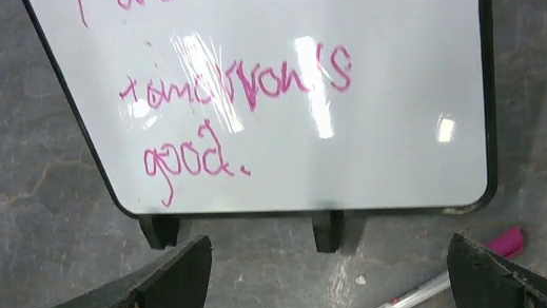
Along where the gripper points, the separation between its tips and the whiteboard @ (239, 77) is 5.5 inches.
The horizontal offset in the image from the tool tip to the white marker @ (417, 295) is 2.3 inches to the right.
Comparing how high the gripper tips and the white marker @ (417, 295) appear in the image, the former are higher.
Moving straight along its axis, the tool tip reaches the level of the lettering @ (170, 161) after 5.3 inches.
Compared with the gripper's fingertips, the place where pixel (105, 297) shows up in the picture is lower.
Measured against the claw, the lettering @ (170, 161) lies left.
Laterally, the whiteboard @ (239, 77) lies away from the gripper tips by 2.2 inches to the left.
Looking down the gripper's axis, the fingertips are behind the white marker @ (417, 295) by 1.6 inches.
